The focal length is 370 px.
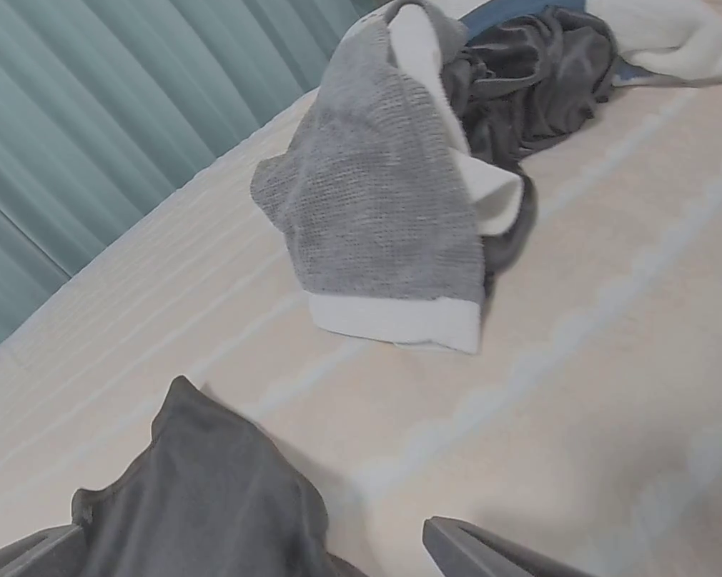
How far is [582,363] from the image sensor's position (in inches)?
6.09

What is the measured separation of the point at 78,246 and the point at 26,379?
96.2 centimetres

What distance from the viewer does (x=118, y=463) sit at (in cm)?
21.2

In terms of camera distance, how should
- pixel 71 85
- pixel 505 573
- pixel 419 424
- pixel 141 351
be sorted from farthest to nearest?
pixel 71 85, pixel 141 351, pixel 419 424, pixel 505 573

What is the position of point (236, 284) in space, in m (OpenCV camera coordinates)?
(-0.115, -0.005, 0.337)

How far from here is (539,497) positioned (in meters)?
0.12

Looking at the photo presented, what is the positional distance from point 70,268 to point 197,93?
876mm

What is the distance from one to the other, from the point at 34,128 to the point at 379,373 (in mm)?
1532

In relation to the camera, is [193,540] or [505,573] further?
[193,540]

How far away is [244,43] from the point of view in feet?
3.89

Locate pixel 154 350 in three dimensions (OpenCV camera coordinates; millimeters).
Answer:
(-197, 58, 317)

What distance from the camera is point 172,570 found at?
0.13 meters

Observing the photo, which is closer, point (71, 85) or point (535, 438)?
point (535, 438)

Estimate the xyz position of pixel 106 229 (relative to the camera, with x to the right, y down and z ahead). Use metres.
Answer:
(-0.971, -0.267, 1.232)

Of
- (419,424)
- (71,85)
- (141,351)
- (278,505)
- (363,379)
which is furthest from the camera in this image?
(71,85)

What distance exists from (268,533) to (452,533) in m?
0.08

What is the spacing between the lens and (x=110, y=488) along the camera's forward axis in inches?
7.32

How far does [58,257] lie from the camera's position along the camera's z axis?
1188 millimetres

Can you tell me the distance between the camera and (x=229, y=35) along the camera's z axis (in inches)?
45.21

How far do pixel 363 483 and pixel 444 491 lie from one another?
3.5 centimetres

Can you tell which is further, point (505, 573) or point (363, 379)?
point (363, 379)

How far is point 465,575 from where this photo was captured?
0.07 metres

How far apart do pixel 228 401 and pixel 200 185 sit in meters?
0.75
